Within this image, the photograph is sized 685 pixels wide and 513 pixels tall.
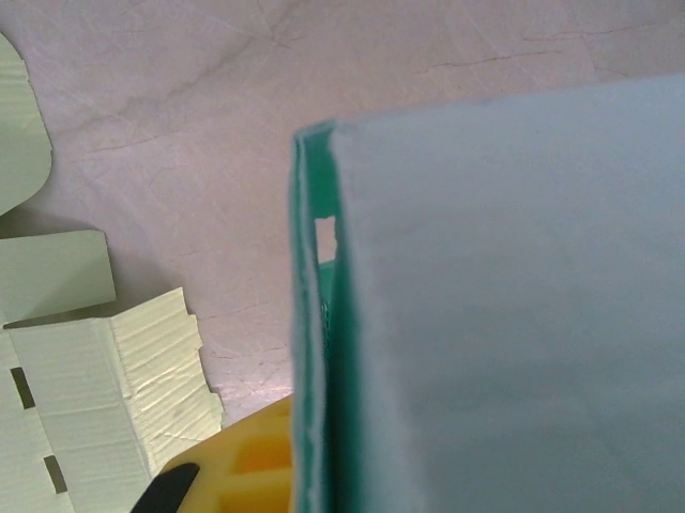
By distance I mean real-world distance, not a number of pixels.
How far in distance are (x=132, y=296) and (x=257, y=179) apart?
86 millimetres

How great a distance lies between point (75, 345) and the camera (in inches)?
6.97

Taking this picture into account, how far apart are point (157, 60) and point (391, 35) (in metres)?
0.106

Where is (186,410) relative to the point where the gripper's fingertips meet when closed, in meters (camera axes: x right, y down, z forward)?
(-0.075, 0.041, 0.116)

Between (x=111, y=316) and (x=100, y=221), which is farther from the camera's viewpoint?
(x=100, y=221)

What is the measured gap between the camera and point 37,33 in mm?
179

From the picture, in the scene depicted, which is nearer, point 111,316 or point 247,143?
point 111,316

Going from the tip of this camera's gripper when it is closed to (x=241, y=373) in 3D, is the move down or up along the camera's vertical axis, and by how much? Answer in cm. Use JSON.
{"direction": "down", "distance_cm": 2.7}

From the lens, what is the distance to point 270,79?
0.631 feet

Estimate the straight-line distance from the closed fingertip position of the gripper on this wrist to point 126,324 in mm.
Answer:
128

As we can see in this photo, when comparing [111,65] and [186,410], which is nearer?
[111,65]

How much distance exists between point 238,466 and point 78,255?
6.68 inches

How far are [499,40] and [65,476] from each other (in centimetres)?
28.9

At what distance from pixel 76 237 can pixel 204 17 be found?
116 mm

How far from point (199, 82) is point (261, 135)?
0.036 metres

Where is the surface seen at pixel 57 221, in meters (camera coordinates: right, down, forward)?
(-0.132, -0.017, 0.197)

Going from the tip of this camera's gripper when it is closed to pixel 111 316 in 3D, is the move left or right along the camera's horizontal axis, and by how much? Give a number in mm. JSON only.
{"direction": "left", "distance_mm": 96}

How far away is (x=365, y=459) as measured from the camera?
0.209 ft

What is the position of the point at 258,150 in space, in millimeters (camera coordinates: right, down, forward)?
(-37, -51, 199)

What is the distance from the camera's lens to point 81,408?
185 mm

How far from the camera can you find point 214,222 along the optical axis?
205mm

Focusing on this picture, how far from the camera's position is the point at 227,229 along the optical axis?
8.10 inches

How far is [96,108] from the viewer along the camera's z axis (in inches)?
7.39

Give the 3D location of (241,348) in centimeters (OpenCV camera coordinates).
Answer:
(-5.0, 4.8, 22.1)

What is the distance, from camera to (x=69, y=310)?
0.620ft
